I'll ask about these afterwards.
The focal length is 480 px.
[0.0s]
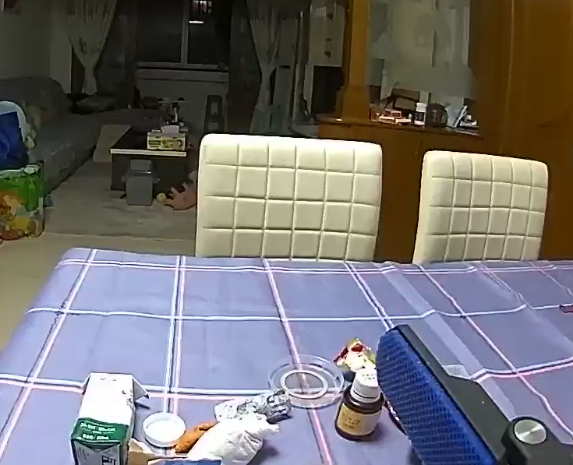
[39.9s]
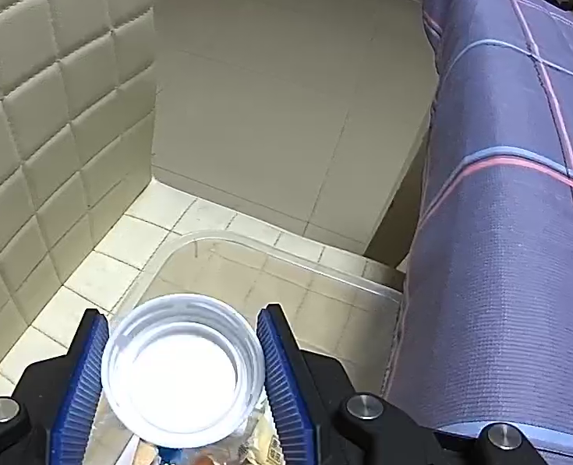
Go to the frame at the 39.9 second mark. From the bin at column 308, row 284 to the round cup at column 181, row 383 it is 0.266 m.
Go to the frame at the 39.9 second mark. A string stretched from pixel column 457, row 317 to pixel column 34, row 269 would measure 0.387 m.
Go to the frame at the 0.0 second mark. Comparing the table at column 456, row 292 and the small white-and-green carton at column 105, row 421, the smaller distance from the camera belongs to the small white-and-green carton.
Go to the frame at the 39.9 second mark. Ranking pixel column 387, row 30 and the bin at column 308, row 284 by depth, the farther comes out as pixel column 387, row 30.
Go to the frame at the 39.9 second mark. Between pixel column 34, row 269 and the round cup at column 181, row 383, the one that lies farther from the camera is pixel column 34, row 269.
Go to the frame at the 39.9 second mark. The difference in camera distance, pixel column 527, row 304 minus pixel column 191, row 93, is -1.303 m.
